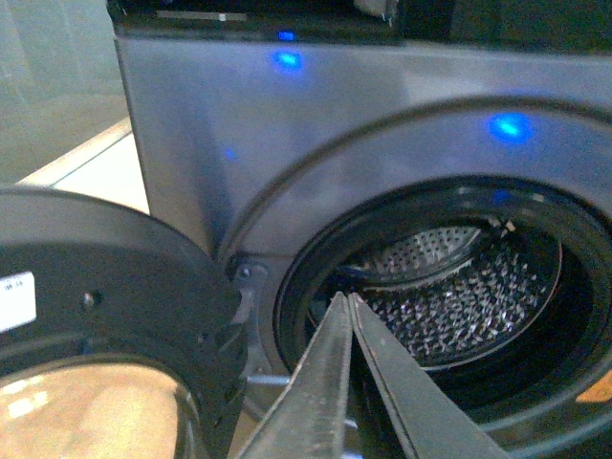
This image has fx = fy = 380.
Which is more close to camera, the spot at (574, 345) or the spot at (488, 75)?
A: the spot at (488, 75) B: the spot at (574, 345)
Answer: A
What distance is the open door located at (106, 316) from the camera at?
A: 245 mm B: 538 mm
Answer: A
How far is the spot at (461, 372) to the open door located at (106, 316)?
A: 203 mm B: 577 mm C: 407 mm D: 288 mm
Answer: B
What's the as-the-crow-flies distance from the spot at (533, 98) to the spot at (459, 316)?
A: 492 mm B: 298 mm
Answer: A
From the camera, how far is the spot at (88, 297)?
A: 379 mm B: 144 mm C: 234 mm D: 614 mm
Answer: C
